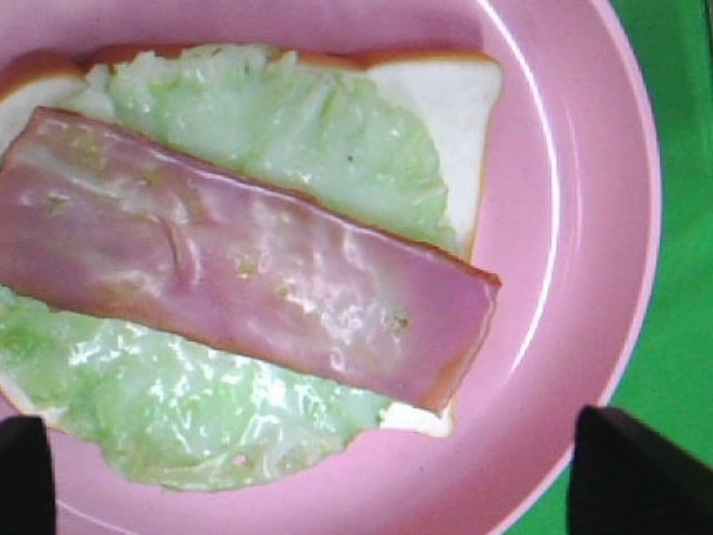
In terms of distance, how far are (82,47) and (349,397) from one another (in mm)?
112

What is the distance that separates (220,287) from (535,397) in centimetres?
11.0

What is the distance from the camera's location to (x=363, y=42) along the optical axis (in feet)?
0.699

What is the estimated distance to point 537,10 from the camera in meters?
0.211

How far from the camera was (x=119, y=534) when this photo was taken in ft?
0.745

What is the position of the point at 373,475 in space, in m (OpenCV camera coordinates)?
(0.005, 0.064, 0.255)

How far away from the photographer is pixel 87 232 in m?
0.181

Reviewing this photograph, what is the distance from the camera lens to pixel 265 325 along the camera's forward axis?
199 millimetres

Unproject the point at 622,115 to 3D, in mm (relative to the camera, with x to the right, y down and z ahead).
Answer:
(69, -39, 218)

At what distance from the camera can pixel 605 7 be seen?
20.1 cm

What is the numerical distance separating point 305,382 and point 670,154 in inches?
5.33

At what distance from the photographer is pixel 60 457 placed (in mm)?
220

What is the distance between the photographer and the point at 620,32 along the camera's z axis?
0.672 ft

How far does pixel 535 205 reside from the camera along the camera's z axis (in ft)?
0.786

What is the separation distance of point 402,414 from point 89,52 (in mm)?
126

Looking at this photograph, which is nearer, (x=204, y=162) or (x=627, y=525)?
(x=627, y=525)

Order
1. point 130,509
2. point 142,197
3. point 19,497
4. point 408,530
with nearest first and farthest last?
point 19,497 → point 142,197 → point 130,509 → point 408,530

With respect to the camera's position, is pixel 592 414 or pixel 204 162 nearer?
pixel 592 414

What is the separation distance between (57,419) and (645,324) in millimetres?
187

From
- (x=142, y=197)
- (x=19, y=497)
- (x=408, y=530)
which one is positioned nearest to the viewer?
(x=19, y=497)

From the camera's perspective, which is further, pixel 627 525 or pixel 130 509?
pixel 130 509

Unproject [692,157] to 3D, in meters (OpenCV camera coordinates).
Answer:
(0.104, -0.034, 0.264)

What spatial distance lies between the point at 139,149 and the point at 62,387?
6.3cm
